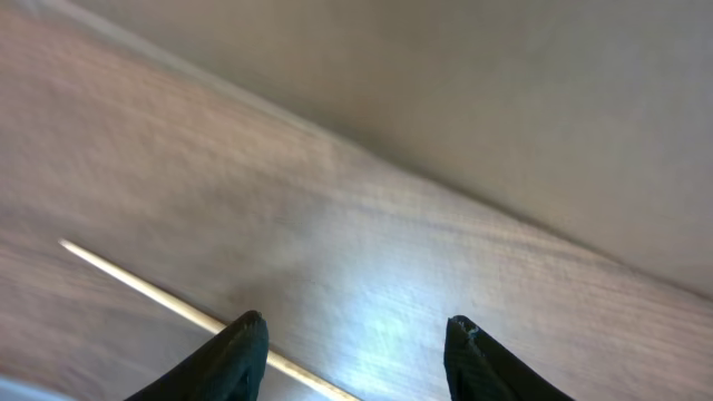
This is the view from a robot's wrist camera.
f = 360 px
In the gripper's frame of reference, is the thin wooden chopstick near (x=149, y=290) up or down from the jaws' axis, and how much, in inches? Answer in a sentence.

The gripper's vertical error to the thin wooden chopstick near (x=149, y=290), expressed in its own frame, is 3.5 inches down.

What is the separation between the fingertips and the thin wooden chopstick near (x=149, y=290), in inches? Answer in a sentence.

The distance from the fingertips to the thin wooden chopstick near (x=149, y=290) is 8.0 inches.

